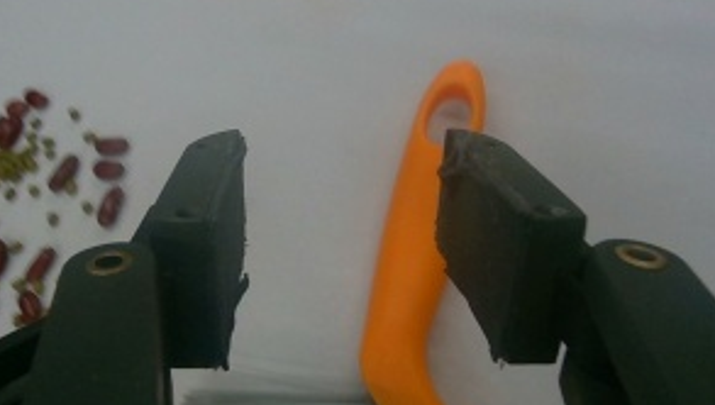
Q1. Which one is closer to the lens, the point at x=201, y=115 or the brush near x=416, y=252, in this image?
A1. The brush near x=416, y=252.

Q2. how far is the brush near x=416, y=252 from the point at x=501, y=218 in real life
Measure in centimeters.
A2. About 9.3 centimeters.

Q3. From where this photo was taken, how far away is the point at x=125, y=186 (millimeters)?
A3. About 212 millimeters.

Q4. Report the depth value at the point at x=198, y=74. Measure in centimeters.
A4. About 23.0 centimeters.

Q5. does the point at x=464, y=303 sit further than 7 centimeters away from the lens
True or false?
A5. True.

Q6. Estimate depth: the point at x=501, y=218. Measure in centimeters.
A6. About 7.8 centimeters.

